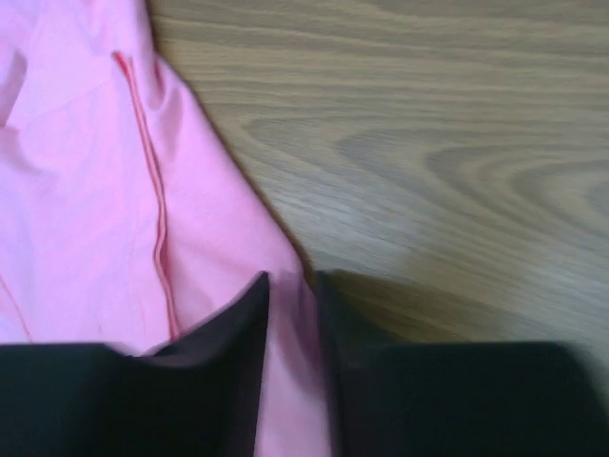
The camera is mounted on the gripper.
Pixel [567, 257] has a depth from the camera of 12 centimetres.
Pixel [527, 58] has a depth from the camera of 12 centimetres.
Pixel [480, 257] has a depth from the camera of 13 centimetres.
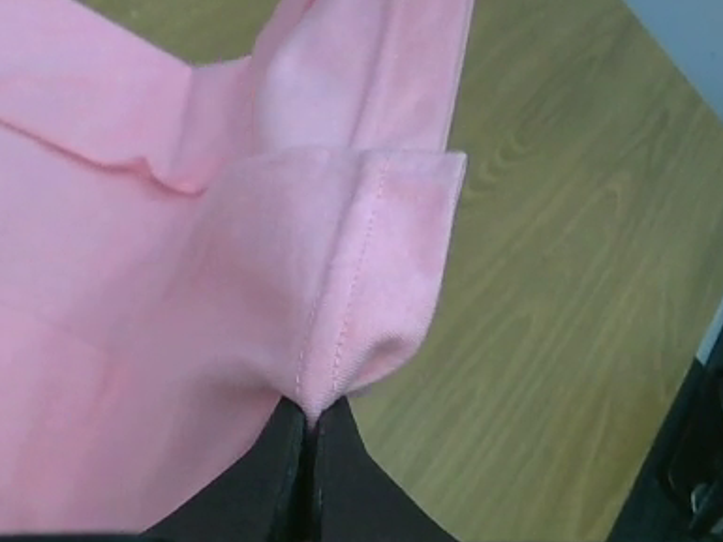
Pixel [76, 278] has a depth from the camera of 31 centimetres.
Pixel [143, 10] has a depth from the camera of 38 centimetres.
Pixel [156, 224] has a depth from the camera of 34 centimetres.
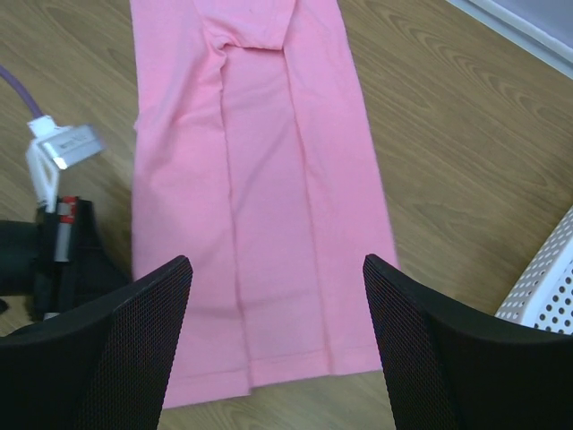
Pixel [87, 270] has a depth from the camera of 28 centimetres.
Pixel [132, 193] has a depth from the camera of 36 centimetres.
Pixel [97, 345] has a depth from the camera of 8 centimetres.
